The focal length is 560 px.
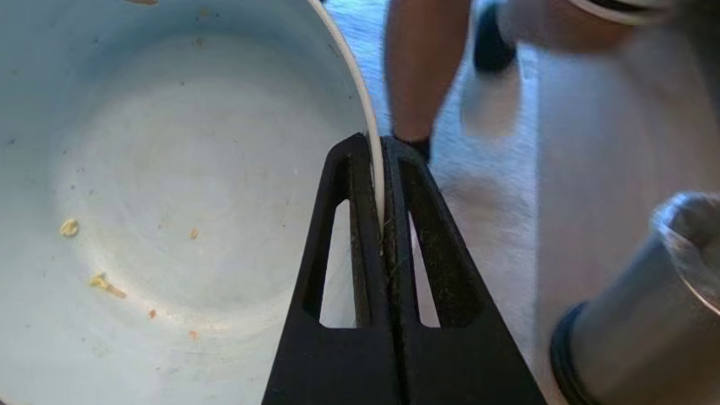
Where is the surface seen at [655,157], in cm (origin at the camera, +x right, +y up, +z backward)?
(63.9, 9.9, -125.2)

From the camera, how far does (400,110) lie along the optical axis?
0.882 m

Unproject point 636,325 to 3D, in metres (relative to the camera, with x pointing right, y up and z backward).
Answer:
(0.347, -0.155, -0.737)

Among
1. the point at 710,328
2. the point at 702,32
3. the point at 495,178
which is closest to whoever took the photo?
the point at 710,328

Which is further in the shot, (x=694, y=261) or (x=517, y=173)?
(x=517, y=173)

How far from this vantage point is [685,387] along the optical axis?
73.1 centimetres

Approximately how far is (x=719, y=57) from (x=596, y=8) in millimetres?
1218

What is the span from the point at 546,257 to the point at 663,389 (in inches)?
12.29

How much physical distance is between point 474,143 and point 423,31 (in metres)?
0.450

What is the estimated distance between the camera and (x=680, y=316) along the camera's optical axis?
671 mm

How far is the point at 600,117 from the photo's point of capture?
1312 millimetres

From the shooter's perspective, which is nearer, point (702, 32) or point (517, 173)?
point (517, 173)

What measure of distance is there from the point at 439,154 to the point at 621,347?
501mm

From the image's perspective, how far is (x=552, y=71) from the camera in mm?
1390

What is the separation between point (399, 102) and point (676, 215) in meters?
0.403

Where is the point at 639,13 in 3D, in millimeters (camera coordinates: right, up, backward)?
(293, 200, -596)

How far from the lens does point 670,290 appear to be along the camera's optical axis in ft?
2.198

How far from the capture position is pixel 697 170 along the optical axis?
1.244 metres

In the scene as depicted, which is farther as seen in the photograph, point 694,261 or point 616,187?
point 616,187

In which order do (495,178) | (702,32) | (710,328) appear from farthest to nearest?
(702,32) > (495,178) > (710,328)

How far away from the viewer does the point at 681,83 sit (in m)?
1.454

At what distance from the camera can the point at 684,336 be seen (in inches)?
26.68

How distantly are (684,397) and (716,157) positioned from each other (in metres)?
0.740
